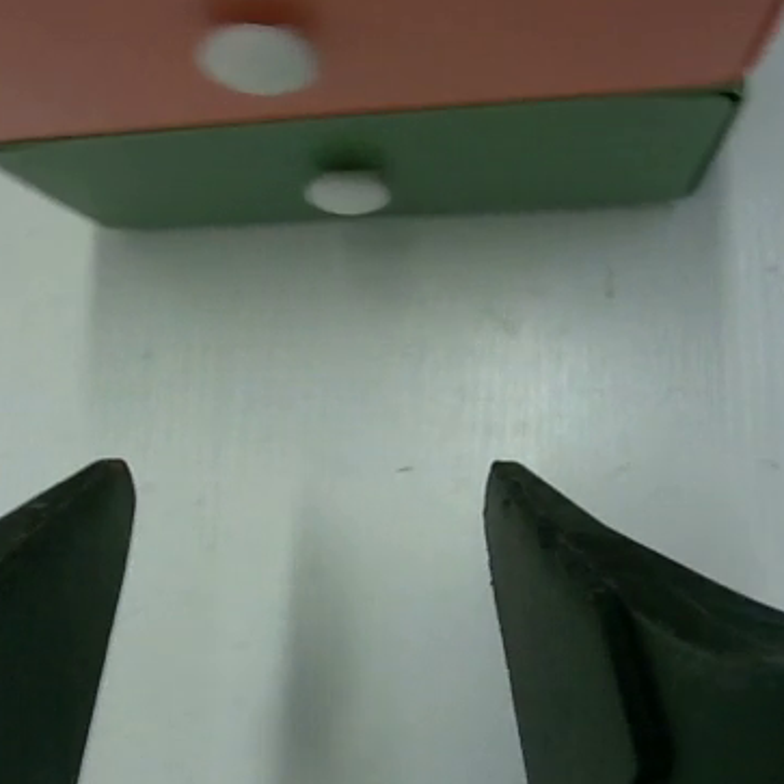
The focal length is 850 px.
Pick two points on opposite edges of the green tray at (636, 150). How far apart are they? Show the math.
Real size: about 18.4 cm
Edge pixels: (47, 193), (719, 142)
Size in pixels = sqrt((719 - 47)^2 + (193 - 142)^2) = 674 px
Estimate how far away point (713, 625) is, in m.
0.08
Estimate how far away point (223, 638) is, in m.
0.26
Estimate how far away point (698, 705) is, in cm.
6.2
